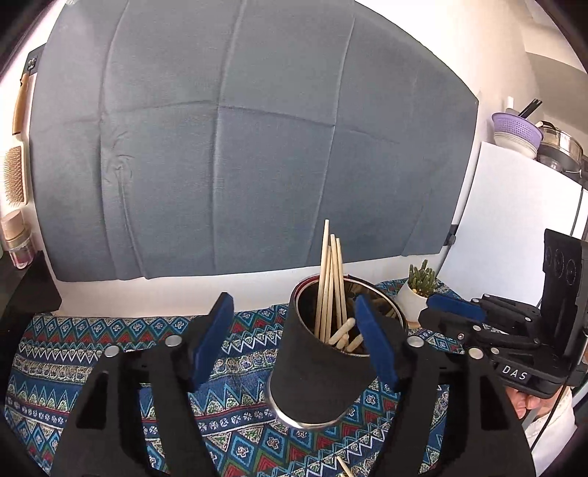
[request] nearer the camera? the spot at (x=434, y=167) or the spot at (x=154, y=288)
Return JSON.
[reply] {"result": "spot at (x=154, y=288)"}
[request] Say the depth of the spot at (x=279, y=149). Report lengths in mm. Return JSON.
[reply] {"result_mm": 353}
[request] The spot at (x=301, y=242) from the spot at (x=154, y=288), distance, in mm? Return JSON.
[reply] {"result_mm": 314}
[request] From where this photo was taken, how far away is the spot at (x=126, y=214), in mm? Return JSON.
[reply] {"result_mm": 300}
[request] What's the z-distance of the spot at (x=301, y=242) from the camera, in mm? Return JSON.
[reply] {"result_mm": 464}
